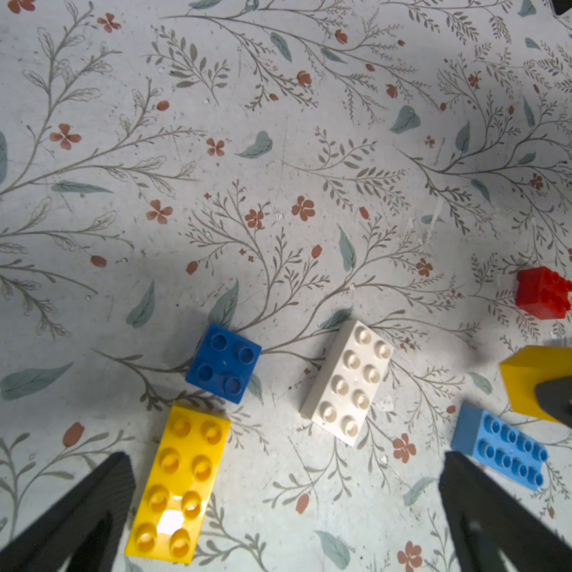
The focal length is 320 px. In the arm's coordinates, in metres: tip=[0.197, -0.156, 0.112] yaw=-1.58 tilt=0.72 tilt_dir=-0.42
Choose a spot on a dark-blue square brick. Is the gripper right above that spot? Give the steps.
Dark-blue square brick: pixel (222, 362)
Where the gripper would land: (226, 409)
Offset right in the image ≈ -0.006 m
Offset up in the image ≈ 0.027 m
Image right, in the arm's axes = (cos(yaw), sin(yaw)) = (cos(-1.58), sin(-1.58)) = (-0.009, -1.000)
Image up, in the arm's axes = (-sin(yaw), cos(yaw)) = (1.000, -0.009)
Move = offset right × image right + offset up × image up = -0.006 × (-0.009, -1.000) + 0.027 × (1.000, -0.009) = (0.027, 0.006) m
New position = tip + move = (0.197, -0.156) + (0.027, 0.006) = (0.224, -0.150) m
Distance to move = √(0.027² + 0.006²) = 0.028 m
Lined up (within 0.02 m)? 0.028 ≥ 0.02, so no
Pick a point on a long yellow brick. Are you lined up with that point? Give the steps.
Long yellow brick: pixel (178, 484)
Where the gripper would land: (226, 409)
Offset right in the image ≈ -0.026 m
Offset up in the image ≈ -0.029 m
Image right, in the arm's axes = (cos(yaw), sin(yaw)) = (cos(-1.58), sin(-1.58)) = (-0.009, -1.000)
Image up, in the arm's axes = (-sin(yaw), cos(yaw)) = (1.000, -0.009)
Move = offset right × image right + offset up × image up = -0.026 × (-0.009, -1.000) + (-0.029) × (1.000, -0.009) = (-0.029, 0.026) m
New position = tip + move = (0.197, -0.156) + (-0.029, 0.026) = (0.168, -0.130) m
Distance to move = √((-0.029)² + 0.026²) = 0.039 m
Lined up (within 0.02 m)? 0.039 ≥ 0.02, so no
